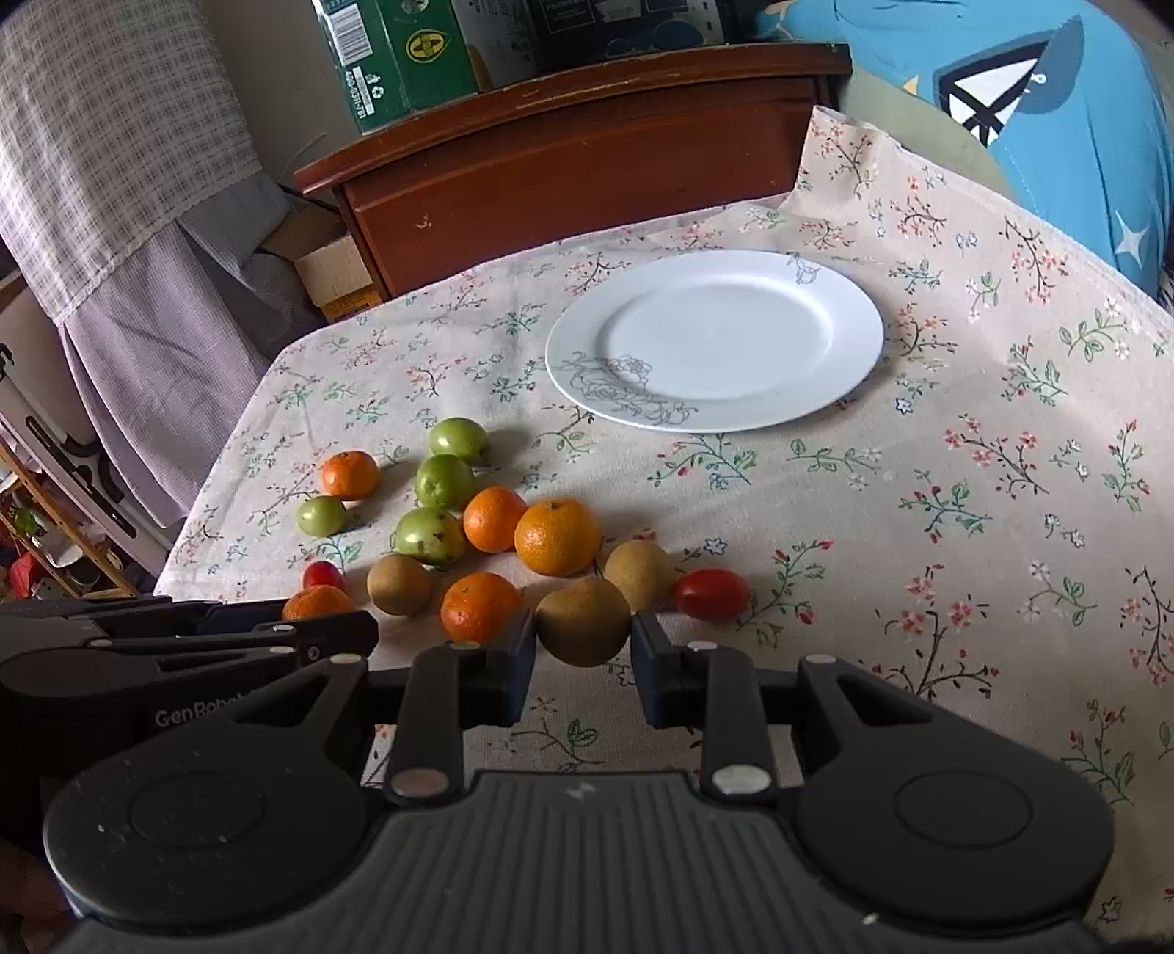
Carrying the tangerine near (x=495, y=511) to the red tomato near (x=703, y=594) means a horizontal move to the right in the frame.
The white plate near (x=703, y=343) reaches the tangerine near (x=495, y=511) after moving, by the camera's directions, 11.0 cm left, 9.9 cm down and 8.5 cm back.
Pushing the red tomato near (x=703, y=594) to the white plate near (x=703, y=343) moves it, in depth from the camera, farther
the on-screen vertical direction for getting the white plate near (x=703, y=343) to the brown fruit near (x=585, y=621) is down
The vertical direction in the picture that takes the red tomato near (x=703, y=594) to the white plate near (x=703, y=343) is up.
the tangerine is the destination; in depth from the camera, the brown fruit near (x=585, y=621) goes farther
